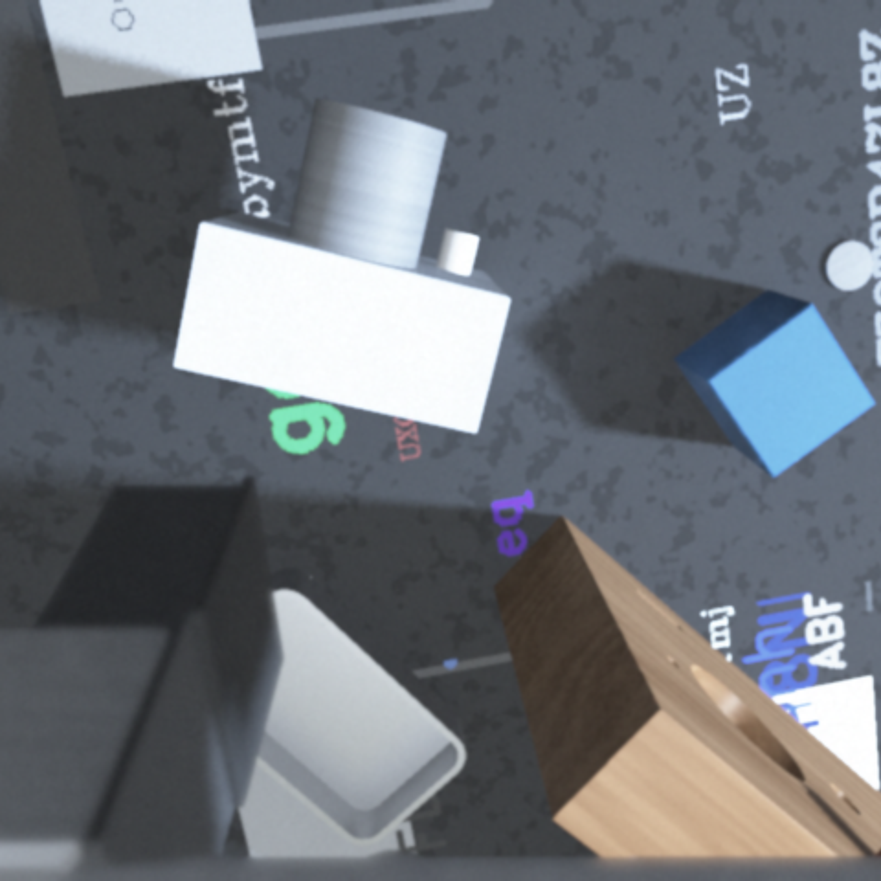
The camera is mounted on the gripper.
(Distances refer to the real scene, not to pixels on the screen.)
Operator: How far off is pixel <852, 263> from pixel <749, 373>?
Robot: 8 cm
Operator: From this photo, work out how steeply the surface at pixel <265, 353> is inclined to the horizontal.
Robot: 0 degrees
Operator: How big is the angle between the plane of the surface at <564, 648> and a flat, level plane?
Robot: 90 degrees
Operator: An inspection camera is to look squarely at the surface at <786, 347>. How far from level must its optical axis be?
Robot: 90 degrees
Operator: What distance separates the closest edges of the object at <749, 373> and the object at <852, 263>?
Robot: 2 cm
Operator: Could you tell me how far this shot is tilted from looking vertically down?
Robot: 15 degrees
